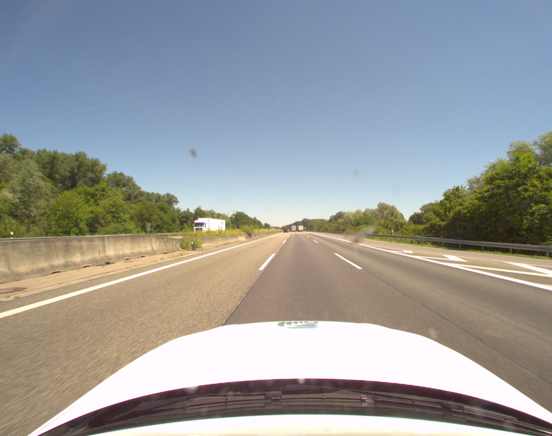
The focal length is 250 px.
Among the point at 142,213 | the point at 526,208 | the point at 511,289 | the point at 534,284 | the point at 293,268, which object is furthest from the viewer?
the point at 142,213

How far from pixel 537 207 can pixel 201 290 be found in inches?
844

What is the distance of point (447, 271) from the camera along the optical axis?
8.11m

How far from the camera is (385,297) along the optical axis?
5.28 metres

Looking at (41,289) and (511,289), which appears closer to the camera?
(511,289)

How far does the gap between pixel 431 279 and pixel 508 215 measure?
57.6 feet

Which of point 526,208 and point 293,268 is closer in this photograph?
point 293,268

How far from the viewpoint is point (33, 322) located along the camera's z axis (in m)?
4.45

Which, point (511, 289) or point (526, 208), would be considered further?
point (526, 208)

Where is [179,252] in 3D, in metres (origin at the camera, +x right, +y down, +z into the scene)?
(-5.49, 2.03, 14.97)

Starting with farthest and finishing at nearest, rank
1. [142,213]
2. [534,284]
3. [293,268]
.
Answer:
[142,213], [293,268], [534,284]

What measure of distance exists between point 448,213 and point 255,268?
851 inches

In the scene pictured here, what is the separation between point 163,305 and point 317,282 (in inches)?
151

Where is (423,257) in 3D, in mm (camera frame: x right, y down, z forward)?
(7444, 1963, 12080)

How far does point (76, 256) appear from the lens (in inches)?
394

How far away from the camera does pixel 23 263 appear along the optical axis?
8.21 metres

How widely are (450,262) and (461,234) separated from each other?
1439 cm

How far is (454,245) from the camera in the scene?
21336 mm

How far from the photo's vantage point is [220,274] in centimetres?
855

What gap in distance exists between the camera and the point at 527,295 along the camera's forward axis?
16.4ft

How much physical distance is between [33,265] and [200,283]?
5.72 meters

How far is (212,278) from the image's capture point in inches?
310

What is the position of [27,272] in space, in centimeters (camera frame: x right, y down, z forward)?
(-751, 166, 820)
